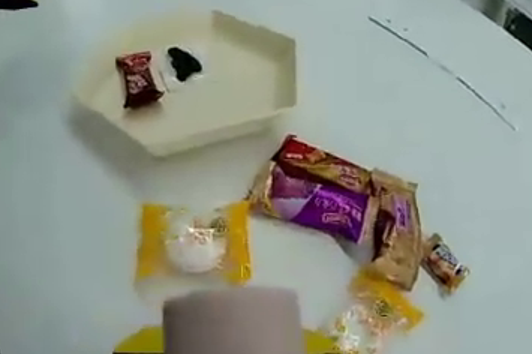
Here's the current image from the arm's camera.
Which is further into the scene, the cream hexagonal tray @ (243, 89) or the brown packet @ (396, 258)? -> The cream hexagonal tray sits farther back.
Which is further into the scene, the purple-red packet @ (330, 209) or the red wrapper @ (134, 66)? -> The red wrapper sits farther back.
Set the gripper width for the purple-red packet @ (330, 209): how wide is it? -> 3.1 cm, roughly.
